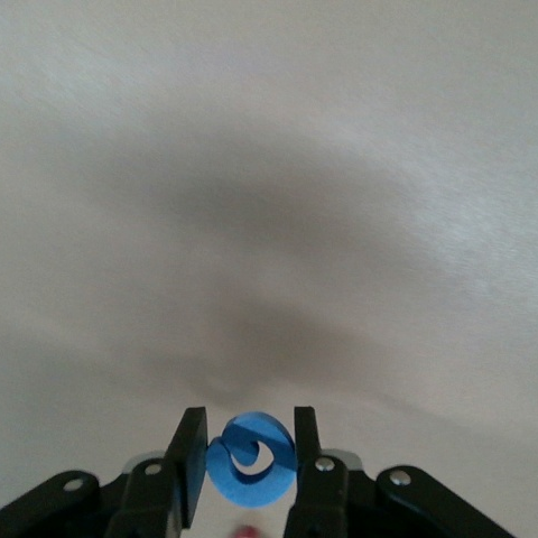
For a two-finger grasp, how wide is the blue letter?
1.2 inches.
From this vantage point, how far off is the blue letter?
5.9 inches.
